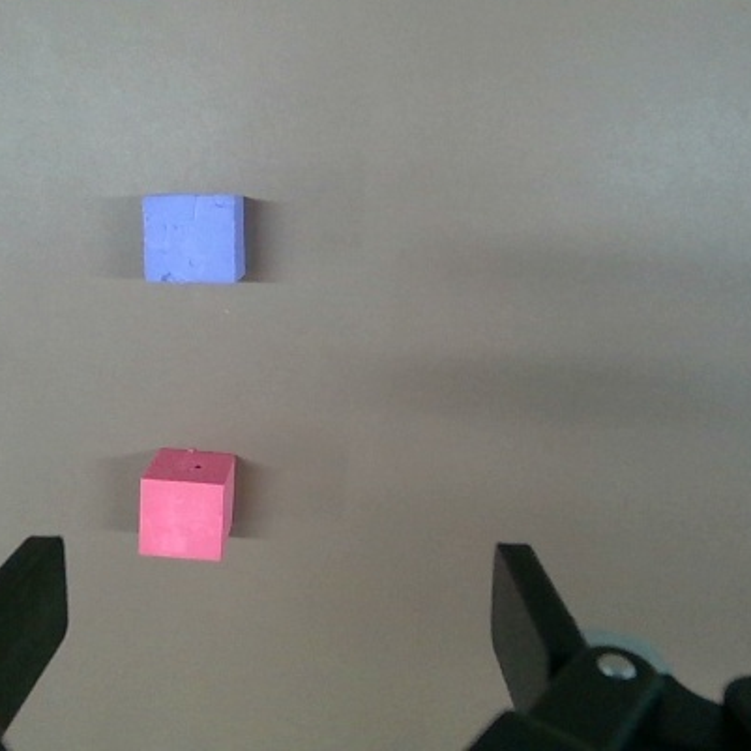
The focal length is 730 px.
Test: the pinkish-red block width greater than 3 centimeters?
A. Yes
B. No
A
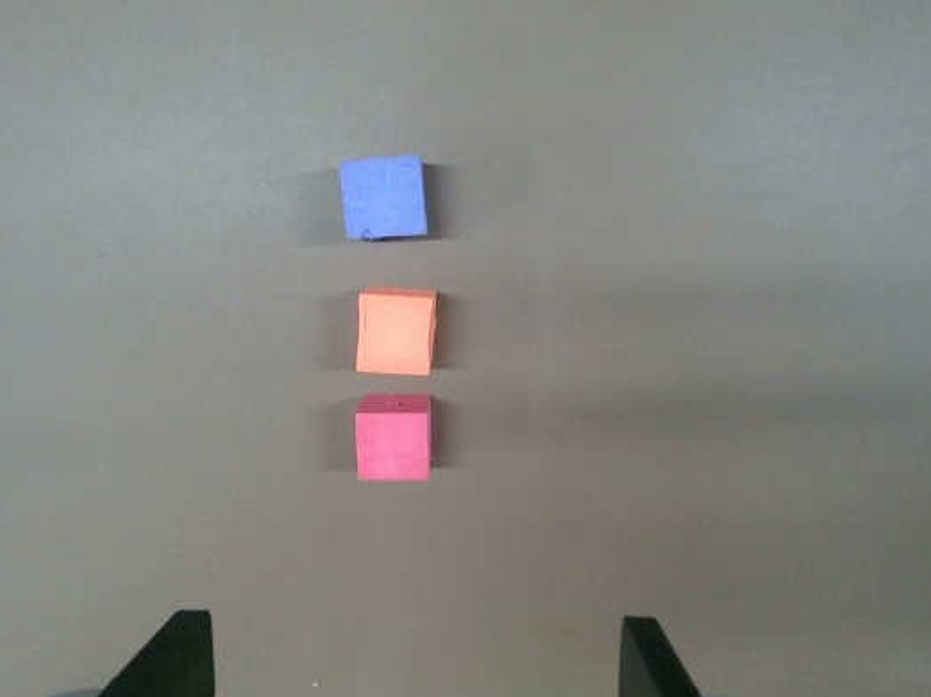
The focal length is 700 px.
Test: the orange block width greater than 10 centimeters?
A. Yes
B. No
B
